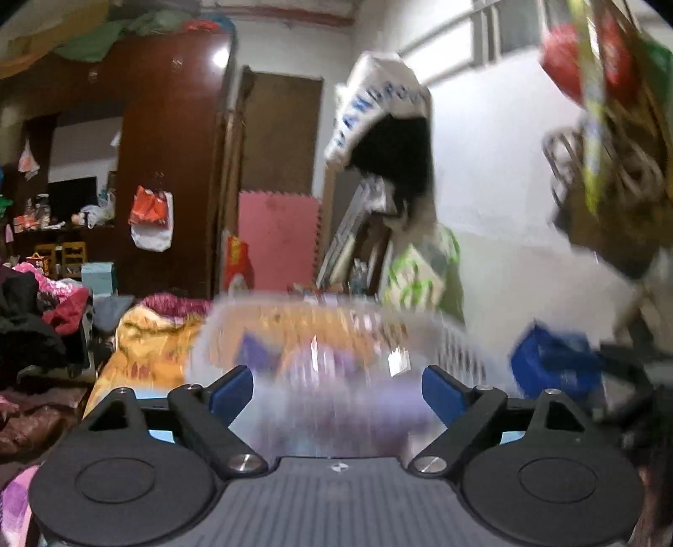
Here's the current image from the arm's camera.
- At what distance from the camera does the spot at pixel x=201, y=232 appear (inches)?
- Looks like 84.8 in.
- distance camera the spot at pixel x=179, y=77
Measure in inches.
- Maybe 66.9 in.
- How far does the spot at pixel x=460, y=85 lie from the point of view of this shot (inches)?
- Approximately 40.3 in.
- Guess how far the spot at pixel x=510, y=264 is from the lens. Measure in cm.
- Around 88.4 cm.
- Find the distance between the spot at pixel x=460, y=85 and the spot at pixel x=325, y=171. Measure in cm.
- ~190.6 cm
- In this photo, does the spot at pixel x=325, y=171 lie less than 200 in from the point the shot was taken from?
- yes
